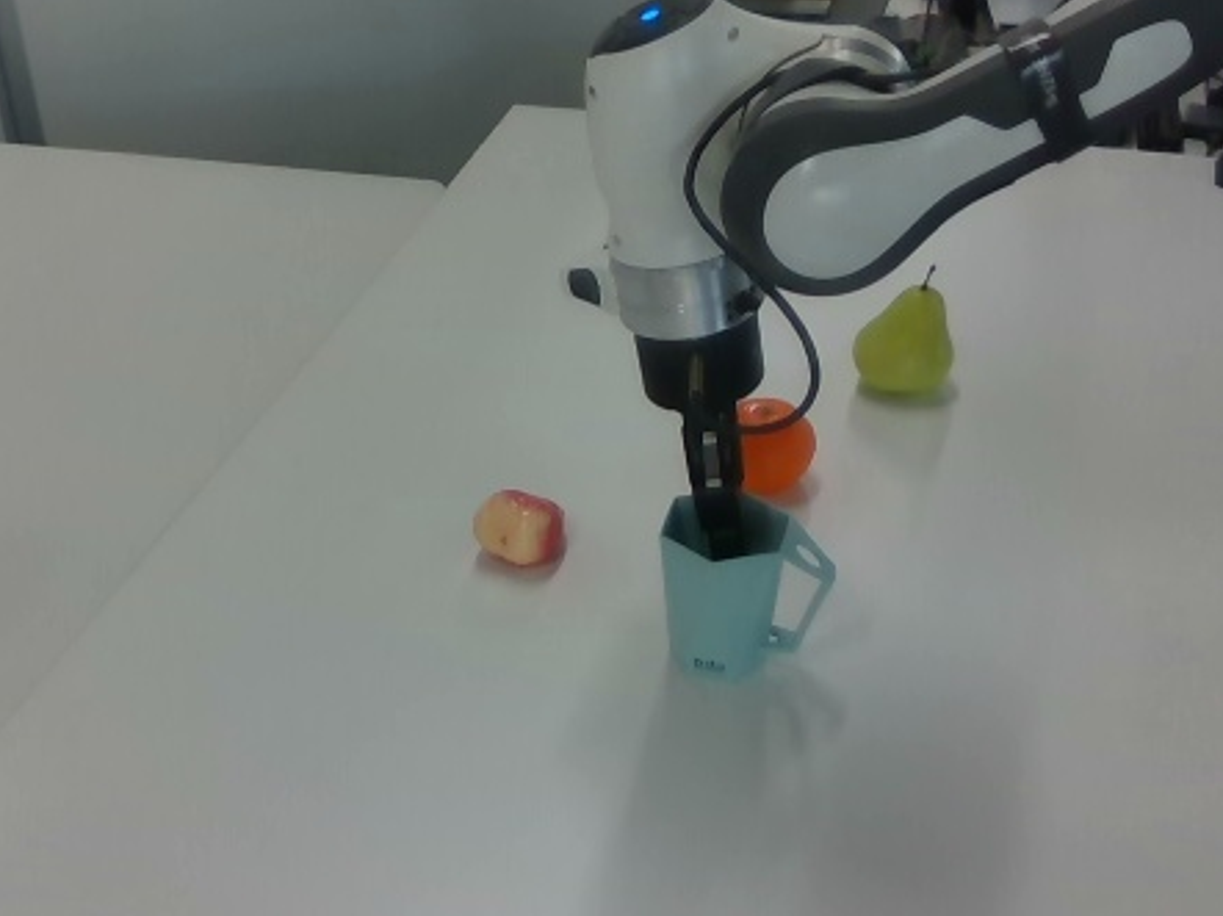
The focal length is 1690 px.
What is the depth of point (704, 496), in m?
1.018
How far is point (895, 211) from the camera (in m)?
0.827
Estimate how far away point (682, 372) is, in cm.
100.1
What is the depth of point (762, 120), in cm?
85.7
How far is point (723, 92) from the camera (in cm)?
90.9
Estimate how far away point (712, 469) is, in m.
1.018
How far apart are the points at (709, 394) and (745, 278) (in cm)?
7.5
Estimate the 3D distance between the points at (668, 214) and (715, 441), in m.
0.152
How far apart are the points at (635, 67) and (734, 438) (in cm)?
24.9
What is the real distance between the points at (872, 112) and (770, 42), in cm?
10.6
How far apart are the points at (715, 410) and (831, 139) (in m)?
0.225
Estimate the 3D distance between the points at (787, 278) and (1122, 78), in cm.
17.8
